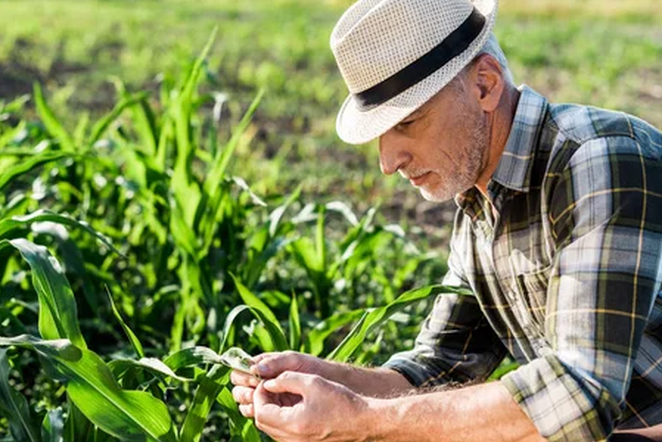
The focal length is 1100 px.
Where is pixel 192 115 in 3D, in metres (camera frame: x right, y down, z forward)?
(-0.43, -0.32, 3.40)

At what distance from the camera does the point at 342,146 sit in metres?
6.80

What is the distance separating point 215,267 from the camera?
10.2 feet

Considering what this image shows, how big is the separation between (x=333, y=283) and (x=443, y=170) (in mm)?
1365

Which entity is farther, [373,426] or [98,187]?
[98,187]

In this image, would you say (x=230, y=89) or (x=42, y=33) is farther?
(x=42, y=33)

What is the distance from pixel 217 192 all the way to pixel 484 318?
1.04 meters

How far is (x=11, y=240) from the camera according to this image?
212cm

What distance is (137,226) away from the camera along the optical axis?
3.53 m

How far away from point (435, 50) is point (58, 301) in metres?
0.80

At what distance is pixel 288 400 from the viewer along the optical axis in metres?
1.91

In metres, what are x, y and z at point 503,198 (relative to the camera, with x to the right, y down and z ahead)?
(0.31, -0.04, 1.99)

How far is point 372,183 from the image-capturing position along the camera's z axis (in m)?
5.52

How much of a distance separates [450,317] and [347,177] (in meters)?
3.59

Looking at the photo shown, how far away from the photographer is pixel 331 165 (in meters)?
6.13

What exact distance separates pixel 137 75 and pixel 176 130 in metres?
6.72

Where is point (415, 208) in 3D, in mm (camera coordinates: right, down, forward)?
(403, -60, 5294)

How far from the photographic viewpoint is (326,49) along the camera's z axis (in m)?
11.6

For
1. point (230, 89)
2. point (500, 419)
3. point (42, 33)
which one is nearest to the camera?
point (500, 419)

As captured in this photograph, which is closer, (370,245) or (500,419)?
(500,419)

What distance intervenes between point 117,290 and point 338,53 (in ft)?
4.66

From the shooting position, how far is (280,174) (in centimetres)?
571

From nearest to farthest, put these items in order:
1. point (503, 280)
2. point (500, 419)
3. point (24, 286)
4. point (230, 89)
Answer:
point (500, 419), point (503, 280), point (24, 286), point (230, 89)
